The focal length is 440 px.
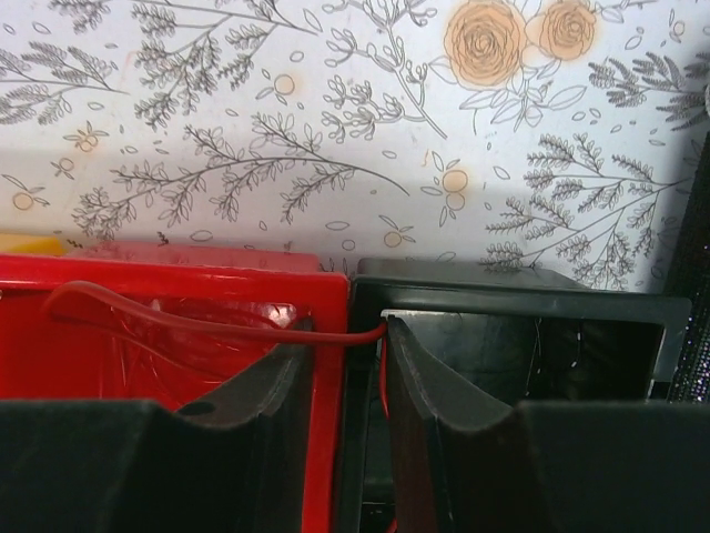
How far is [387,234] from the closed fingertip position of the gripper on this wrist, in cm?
8.3

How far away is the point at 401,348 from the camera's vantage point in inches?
4.40

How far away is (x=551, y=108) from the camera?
0.214 metres

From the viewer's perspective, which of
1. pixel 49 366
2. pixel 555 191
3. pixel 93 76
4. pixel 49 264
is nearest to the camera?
pixel 49 264

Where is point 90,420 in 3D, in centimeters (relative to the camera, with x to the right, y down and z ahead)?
(-2.1, 1.2, 3.3)

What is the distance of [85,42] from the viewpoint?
0.191 meters

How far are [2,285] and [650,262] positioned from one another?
0.288m

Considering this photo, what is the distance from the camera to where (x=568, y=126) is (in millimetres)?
216

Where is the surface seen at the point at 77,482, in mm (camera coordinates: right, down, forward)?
(-20, 15, 31)

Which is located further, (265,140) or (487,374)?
(487,374)

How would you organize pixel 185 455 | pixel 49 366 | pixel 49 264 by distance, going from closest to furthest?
pixel 185 455 → pixel 49 264 → pixel 49 366

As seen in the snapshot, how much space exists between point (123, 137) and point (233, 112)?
0.171 ft

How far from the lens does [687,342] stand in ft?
0.698

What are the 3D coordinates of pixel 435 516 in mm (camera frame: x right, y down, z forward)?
(12, 37, 65)

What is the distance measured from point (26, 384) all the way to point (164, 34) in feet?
0.505

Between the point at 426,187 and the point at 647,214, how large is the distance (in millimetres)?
121

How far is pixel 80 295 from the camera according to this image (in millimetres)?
142

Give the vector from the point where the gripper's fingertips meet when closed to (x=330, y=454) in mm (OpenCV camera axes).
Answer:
(-7, 44, 2)

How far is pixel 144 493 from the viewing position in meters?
0.034

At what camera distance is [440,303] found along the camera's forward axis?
0.477 feet

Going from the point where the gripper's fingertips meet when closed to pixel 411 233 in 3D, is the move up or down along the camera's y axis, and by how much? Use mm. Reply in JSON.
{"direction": "up", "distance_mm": 38}

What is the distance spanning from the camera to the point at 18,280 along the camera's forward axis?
13.1cm

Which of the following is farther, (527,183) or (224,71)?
(527,183)

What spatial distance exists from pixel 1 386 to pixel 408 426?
0.451 feet

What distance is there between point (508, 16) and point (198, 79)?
0.148m

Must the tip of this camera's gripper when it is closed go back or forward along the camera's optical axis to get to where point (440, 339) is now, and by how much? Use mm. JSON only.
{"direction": "forward", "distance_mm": 76}
